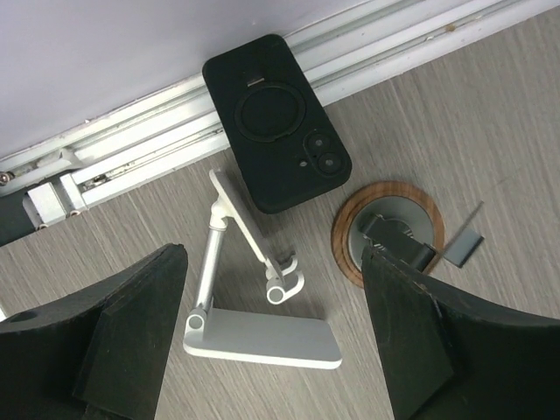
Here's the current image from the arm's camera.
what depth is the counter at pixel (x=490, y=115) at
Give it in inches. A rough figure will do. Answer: 11 in.
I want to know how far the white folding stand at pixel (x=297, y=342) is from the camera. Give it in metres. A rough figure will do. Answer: 0.24 m.
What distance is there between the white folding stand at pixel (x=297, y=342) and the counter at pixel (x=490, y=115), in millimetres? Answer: 235 mm.
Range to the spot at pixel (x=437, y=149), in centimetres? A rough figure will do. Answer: 28 cm.
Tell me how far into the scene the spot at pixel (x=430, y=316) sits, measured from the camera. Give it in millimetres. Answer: 86 mm.
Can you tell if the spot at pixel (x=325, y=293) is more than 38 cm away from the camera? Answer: No.
